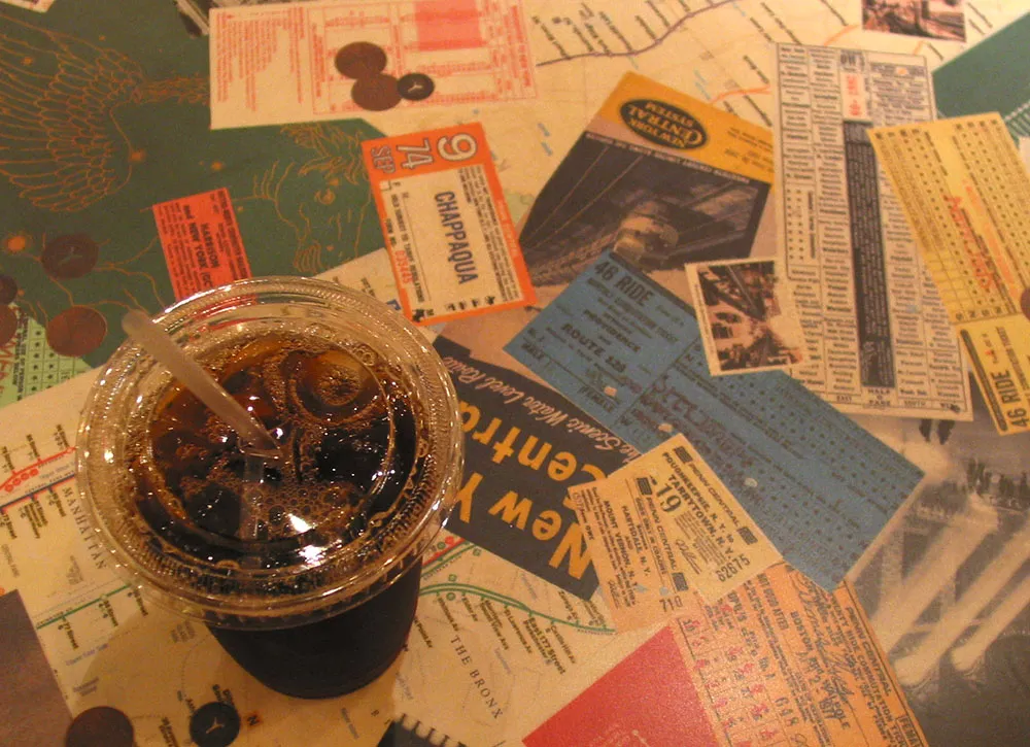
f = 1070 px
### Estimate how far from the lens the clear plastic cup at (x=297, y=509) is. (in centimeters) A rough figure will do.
28 cm

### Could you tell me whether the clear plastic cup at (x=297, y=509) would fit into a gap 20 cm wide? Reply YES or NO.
YES

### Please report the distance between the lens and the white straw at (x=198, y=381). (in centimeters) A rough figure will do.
26 cm

